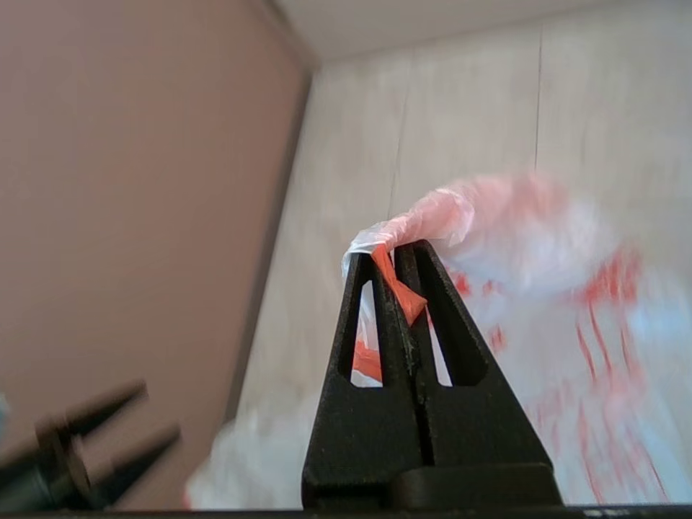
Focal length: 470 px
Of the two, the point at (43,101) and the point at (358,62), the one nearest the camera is the point at (43,101).
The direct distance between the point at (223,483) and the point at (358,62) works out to 1006 millimetres.
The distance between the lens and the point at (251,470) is 673 millimetres.
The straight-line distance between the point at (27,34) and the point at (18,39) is 16 millimetres.
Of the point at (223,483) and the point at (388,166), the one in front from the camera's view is the point at (223,483).
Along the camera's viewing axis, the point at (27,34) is 665 millimetres out.
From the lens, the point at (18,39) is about 656 millimetres away.
